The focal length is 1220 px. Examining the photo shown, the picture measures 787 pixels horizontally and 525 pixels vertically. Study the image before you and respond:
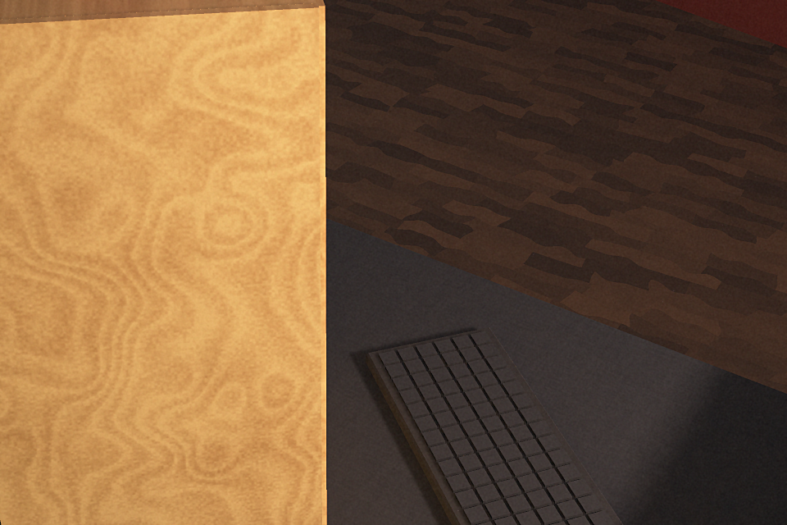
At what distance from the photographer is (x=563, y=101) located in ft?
11.91

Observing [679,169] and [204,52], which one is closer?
[204,52]

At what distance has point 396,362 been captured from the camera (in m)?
1.16

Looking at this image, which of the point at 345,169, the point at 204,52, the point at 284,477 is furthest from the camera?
the point at 345,169

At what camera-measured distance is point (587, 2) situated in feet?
13.86

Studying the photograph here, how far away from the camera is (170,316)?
712mm

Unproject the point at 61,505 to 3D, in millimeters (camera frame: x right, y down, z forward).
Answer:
(-212, 155, 783)

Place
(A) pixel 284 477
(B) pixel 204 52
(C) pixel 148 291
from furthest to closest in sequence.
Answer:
(A) pixel 284 477
(C) pixel 148 291
(B) pixel 204 52

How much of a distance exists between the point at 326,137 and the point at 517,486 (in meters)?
2.46

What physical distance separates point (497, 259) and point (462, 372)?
5.991 ft

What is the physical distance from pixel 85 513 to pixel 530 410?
0.45m

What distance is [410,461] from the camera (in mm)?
1074

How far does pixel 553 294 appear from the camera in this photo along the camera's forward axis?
9.359 feet

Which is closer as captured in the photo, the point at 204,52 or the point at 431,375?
the point at 204,52

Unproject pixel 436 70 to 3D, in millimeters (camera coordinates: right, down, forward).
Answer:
(132, -592, 3770)

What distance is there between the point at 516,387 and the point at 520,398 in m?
0.01

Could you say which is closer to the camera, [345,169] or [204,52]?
[204,52]

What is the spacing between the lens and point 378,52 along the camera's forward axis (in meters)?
3.86

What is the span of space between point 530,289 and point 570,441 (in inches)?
69.99

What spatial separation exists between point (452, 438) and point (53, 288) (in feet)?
1.57

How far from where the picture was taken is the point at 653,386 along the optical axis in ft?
3.82

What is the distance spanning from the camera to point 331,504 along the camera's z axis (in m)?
1.03

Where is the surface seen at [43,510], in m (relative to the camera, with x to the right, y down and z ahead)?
(-0.223, 0.158, 0.782)
